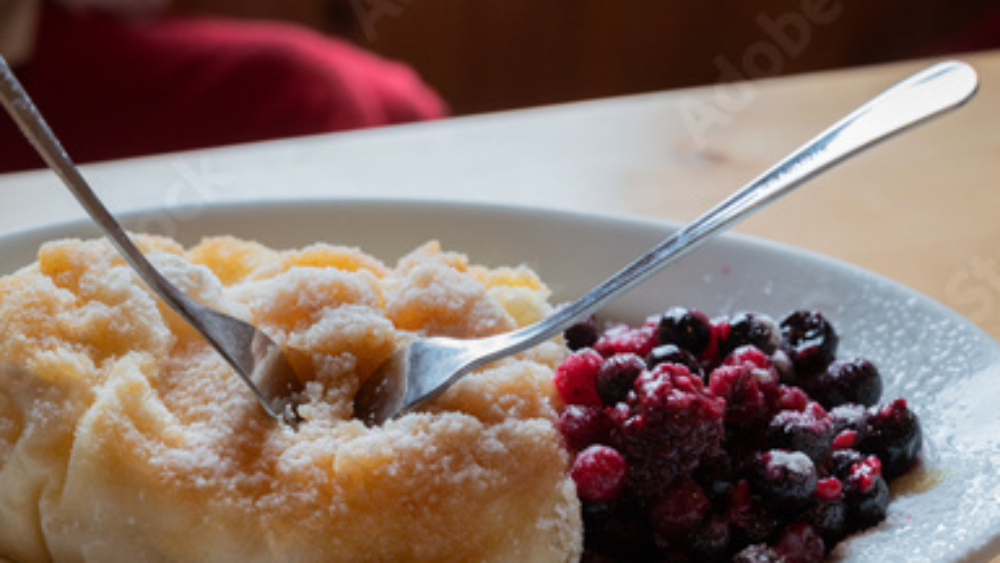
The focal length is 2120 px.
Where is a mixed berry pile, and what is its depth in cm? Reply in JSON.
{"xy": [718, 457], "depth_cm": 51.5}
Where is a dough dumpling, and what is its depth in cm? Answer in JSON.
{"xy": [248, 486], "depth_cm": 47.9}
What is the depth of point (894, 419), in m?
0.526
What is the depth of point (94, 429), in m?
0.481
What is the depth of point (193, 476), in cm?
47.8
